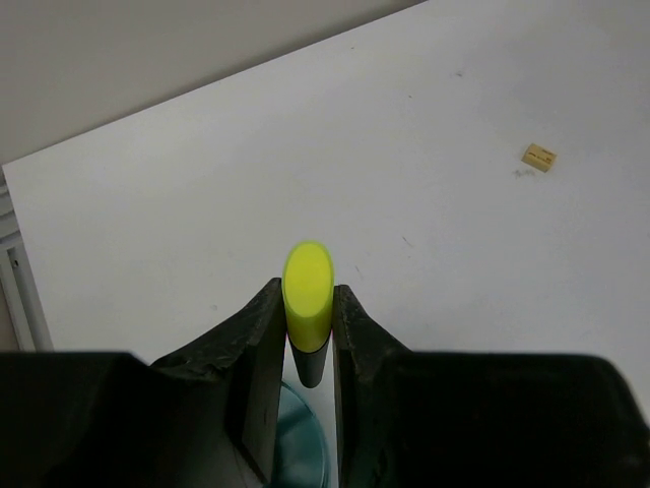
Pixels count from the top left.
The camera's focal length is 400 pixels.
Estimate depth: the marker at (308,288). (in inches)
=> 4.8 inches
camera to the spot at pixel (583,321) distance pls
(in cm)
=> 40.6 centimeters
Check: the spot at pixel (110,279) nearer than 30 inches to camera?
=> yes
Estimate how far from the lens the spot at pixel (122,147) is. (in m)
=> 0.482 meters
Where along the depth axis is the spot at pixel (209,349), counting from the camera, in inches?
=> 3.3 inches
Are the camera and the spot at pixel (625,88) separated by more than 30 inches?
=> no
